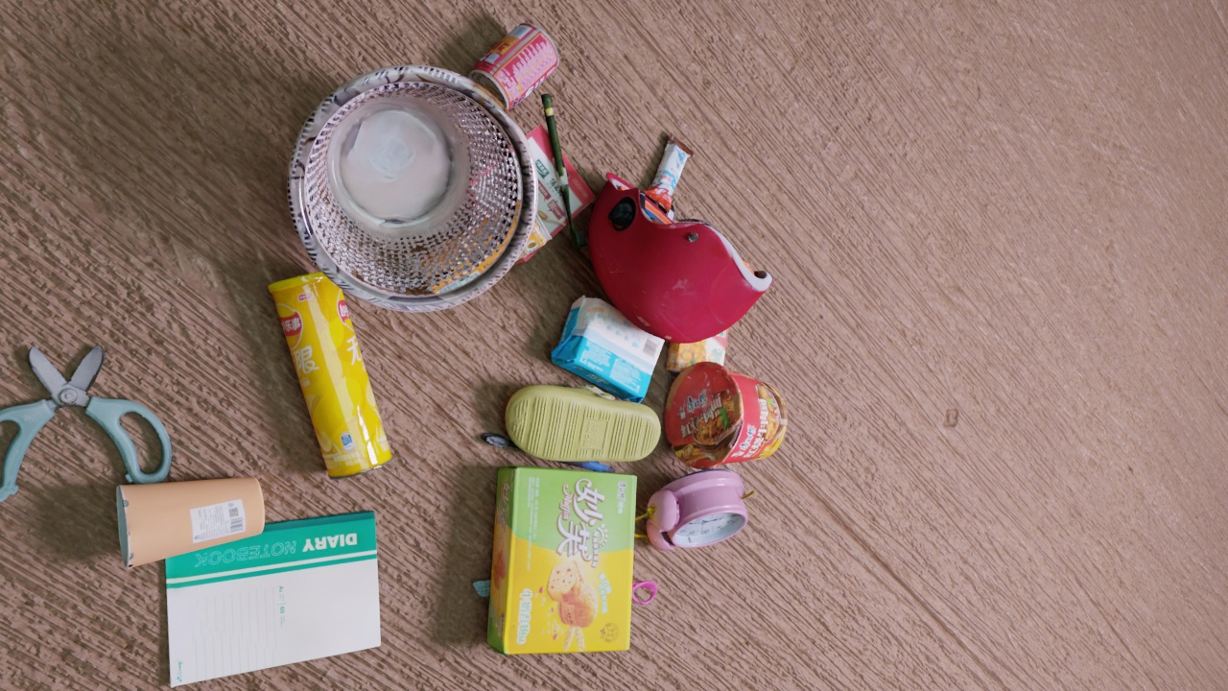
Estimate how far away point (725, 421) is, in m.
1.092
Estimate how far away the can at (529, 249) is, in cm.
98.6
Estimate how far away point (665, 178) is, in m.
1.150
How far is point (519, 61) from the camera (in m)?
1.001
